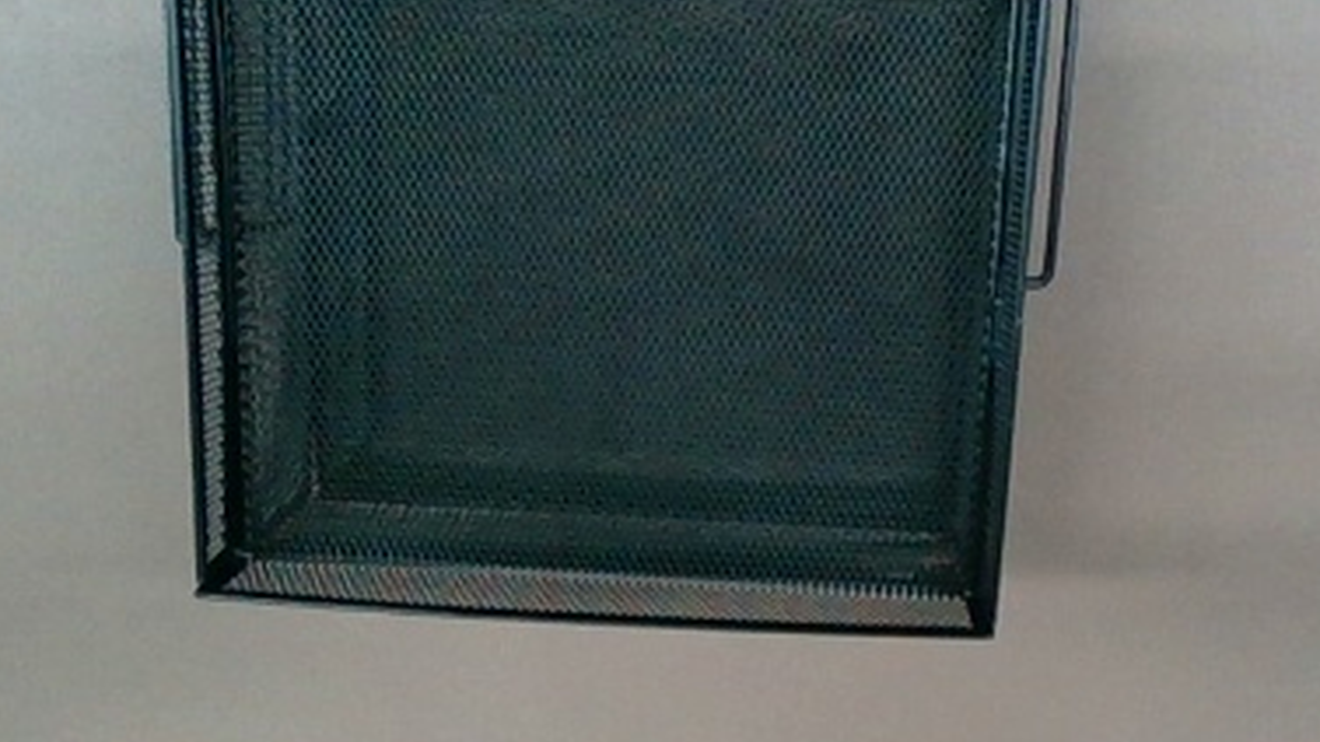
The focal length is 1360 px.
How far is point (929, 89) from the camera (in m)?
0.510
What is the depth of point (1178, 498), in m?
0.558
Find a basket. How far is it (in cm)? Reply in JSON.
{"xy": [716, 64], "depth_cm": 51.1}
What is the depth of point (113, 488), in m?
0.563
